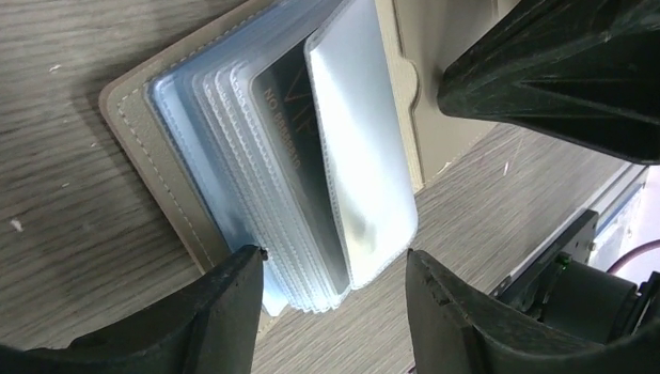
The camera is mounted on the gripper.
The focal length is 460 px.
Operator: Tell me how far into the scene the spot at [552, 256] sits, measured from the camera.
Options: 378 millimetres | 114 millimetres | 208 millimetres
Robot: 378 millimetres
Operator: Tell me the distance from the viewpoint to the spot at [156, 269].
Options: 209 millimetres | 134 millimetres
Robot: 134 millimetres
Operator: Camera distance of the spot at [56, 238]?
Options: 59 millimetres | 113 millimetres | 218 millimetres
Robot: 113 millimetres
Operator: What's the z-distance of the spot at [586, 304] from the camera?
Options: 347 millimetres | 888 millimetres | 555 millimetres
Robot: 347 millimetres
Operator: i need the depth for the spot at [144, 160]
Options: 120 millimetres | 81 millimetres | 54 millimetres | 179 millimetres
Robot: 120 millimetres
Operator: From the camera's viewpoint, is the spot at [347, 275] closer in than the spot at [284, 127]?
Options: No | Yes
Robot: No
